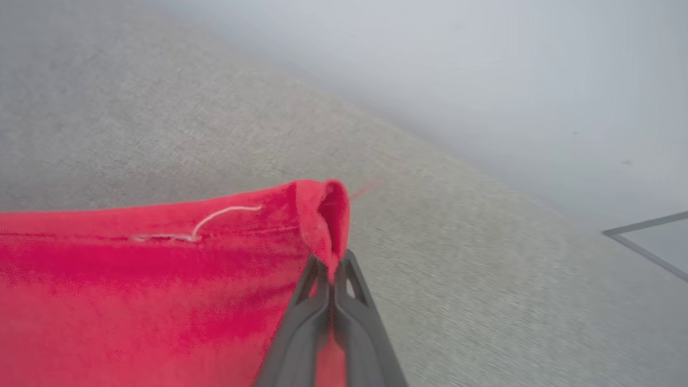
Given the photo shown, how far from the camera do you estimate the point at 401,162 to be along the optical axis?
0.785 feet

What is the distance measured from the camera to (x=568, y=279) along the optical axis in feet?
0.767

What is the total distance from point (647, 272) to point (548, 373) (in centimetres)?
13.1

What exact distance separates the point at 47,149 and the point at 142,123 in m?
0.064

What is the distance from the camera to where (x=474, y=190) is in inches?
9.58

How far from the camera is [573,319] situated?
22.4 cm

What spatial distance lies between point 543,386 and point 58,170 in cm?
35.3

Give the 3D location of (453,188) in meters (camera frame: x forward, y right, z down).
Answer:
(0.240, 0.082, -0.004)

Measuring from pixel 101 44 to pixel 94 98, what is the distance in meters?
0.051

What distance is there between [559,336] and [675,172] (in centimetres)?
22.3

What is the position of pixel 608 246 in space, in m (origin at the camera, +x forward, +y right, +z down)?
(0.253, 0.212, 0.042)

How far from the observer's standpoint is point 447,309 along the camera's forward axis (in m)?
0.207

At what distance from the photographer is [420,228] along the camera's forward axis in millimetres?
222

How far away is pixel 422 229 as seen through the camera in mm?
222

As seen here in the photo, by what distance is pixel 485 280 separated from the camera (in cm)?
21.9

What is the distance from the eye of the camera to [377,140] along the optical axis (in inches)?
9.54

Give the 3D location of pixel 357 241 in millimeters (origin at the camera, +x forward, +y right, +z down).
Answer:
(210, 9, 33)

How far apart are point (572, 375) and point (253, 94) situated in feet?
0.991
